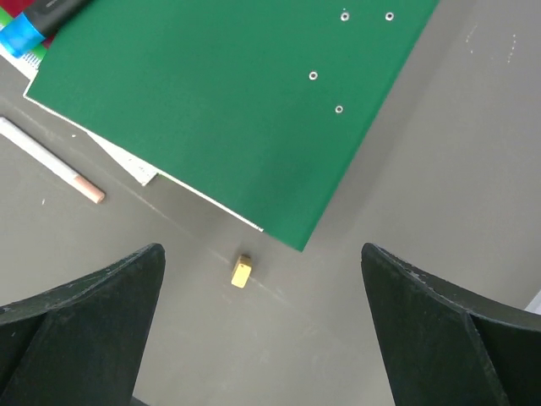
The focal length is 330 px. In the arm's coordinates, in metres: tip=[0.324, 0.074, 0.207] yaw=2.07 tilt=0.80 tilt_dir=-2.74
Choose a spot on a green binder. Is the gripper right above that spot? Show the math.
Green binder: pixel (250, 99)
Spot straight below the gripper: (249, 219)
Gap right in the image ≈ 0.001 m
Gap up in the image ≈ 0.098 m
Image right, in the arm's axes = (cos(yaw), sin(yaw)) = (cos(2.07), sin(2.07)) = (-0.479, 0.878)
Image up, in the arm's axes = (-sin(yaw), cos(yaw)) = (-0.878, -0.479)
Move = gap right × image right + gap up × image up = 0.001 × (-0.479, 0.878) + 0.098 × (-0.878, -0.479) = (-0.087, -0.046) m
New position = tip + move = (0.324, 0.074) + (-0.087, -0.046) = (0.237, 0.028) m
Distance to move = √((-0.087)² + (-0.046)²) = 0.098 m
Lined up (within 0.02 m)? 0.098 ≥ 0.02, so no
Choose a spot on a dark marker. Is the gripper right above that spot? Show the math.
Dark marker: pixel (42, 19)
Spot straight below the gripper: (249, 219)
Gap right in the image ≈ -0.175 m
Gap up in the image ≈ 0.168 m
Image right, in the arm's axes = (cos(yaw), sin(yaw)) = (cos(2.07), sin(2.07)) = (-0.479, 0.878)
Image up, in the arm's axes = (-sin(yaw), cos(yaw)) = (-0.878, -0.479)
Move = gap right × image right + gap up × image up = -0.175 × (-0.479, 0.878) + 0.168 × (-0.878, -0.479) = (-0.064, -0.234) m
New position = tip + move = (0.324, 0.074) + (-0.064, -0.234) = (0.260, -0.160) m
Distance to move = √((-0.064)² + (-0.234)²) = 0.243 m
Lined up (within 0.02 m)? 0.243 ≥ 0.02, so no
